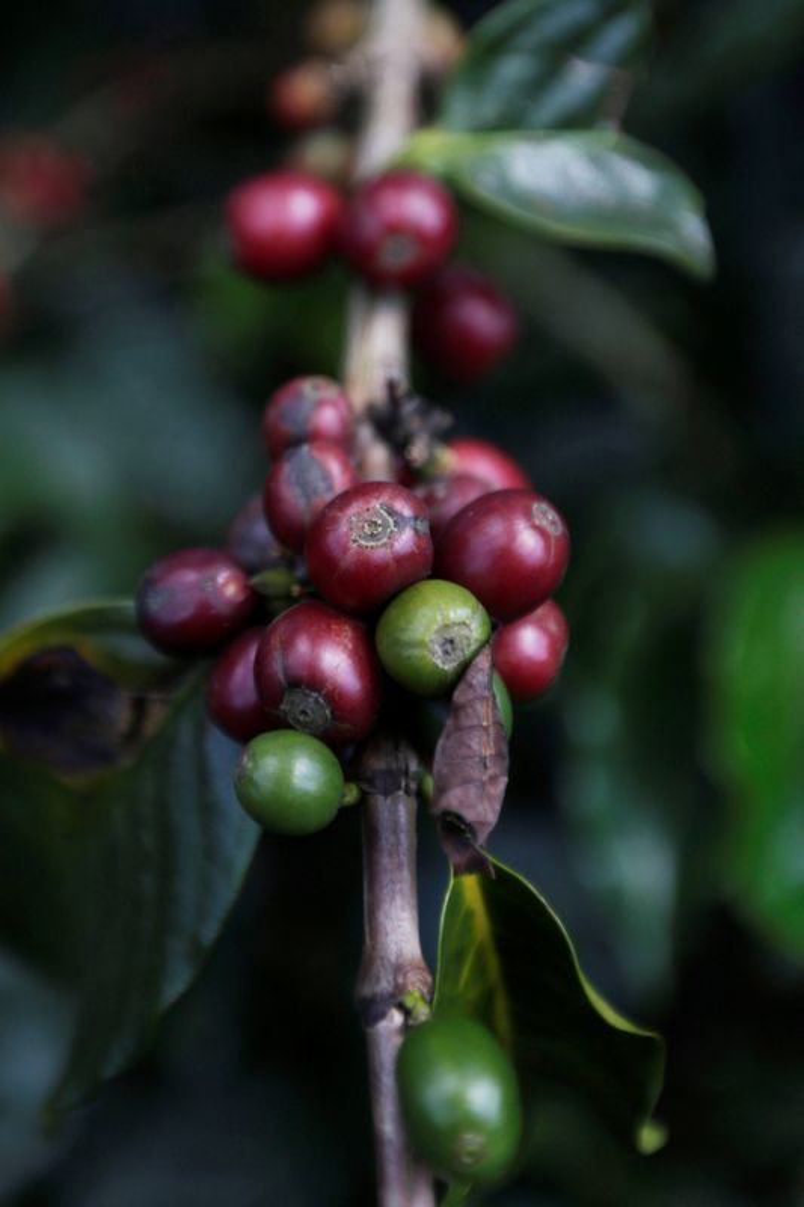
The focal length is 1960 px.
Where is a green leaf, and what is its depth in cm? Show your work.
Position in the image: (576, 190)
Edge pixels: (408, 145), (706, 227)
Size in the image = √((706 - 408)² + (227 - 145)²) = 309 px
Actual size ≈ 4.4 cm
Distance = focal length · actual size / size in the image = 1960 · 4.4 / 309 = 27.9 cm
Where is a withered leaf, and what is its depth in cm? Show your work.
Position in the image: (471, 770)
Edge pixels: (462, 872), (486, 646)
Size in the image = √((486 - 462)² + (872 - 646)²) = 227 px
Actual size ≈ 2.3 cm
Distance = focal length · actual size / size in the image = 1960 · 2.3 / 227 = 19.9 cm
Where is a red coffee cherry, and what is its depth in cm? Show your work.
Position in the image: (319, 673)
Edge pixels: (285, 611), (356, 741)
Size in the image = √((356 - 285)² + (741 - 611)²) = 148 px
Actual size ≈ 1.6 cm
Distance = focal length · actual size / size in the image = 1960 · 1.6 / 148 = 21.2 cm
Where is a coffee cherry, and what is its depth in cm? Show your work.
Position in the image: (459, 1099)
Edge pixels: (436, 1017), (484, 1182)
Size in the image = √((484 - 436)² + (1182 - 1017)²) = 172 px
Actual size ≈ 1.6 cm
Distance = focal length · actual size / size in the image = 1960 · 1.6 / 172 = 18.2 cm
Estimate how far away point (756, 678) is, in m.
0.312
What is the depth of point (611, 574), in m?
0.366
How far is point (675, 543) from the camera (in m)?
0.376
